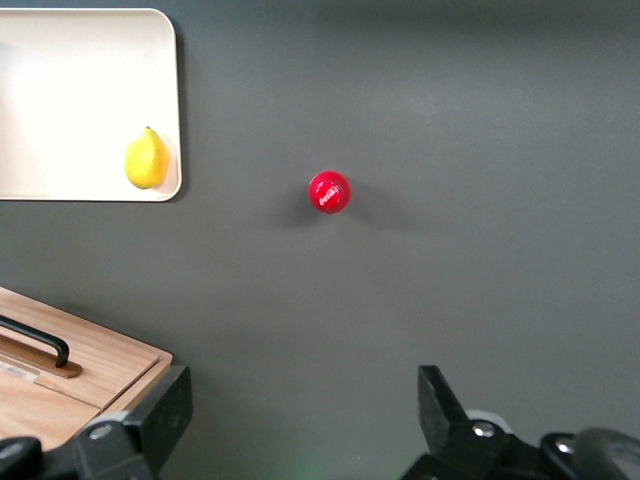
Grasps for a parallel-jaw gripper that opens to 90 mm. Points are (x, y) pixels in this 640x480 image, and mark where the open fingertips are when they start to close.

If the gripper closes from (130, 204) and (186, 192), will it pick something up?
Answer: No

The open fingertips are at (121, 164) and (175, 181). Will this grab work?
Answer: Yes

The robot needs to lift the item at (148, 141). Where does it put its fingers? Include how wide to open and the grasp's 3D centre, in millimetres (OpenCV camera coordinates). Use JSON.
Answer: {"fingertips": [[120, 163], [177, 152]], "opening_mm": 86, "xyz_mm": [-251, -118, 548]}

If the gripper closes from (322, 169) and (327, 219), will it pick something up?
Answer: Yes

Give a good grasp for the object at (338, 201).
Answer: [[324, 220], [332, 166]]

